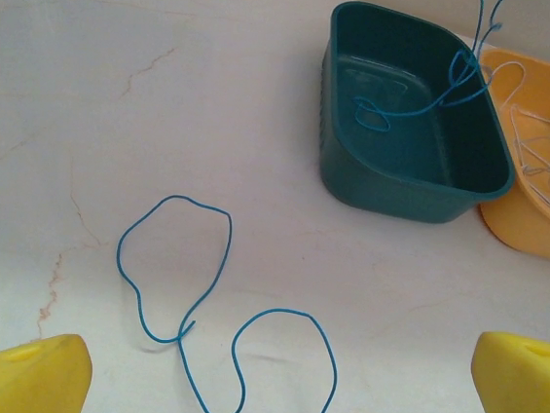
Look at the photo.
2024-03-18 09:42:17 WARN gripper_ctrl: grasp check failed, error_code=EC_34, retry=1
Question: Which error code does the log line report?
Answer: EC_34

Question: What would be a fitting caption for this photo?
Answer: A curled blue wire lies on a pale surface near a green and an orange container.

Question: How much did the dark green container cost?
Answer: The photo can't tell

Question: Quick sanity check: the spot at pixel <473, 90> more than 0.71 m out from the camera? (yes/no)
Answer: no

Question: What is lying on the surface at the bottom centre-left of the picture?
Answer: A looped blue wire or cord

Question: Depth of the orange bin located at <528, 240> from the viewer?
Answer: about 0.337 m

